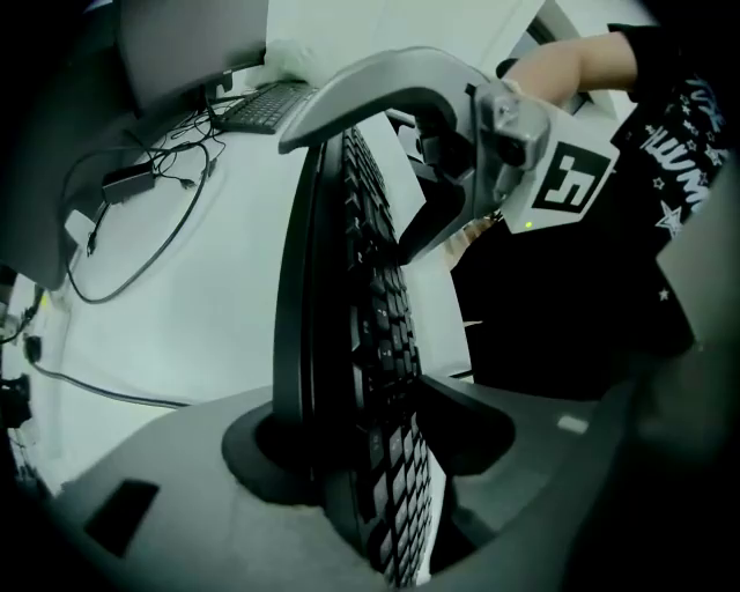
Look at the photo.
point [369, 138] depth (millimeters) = 322
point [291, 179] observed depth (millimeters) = 207
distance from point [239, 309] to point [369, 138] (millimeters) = 431
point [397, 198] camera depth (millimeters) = 255
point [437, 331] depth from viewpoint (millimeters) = 187
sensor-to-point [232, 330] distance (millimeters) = 127
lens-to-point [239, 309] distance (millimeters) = 135
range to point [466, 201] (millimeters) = 115
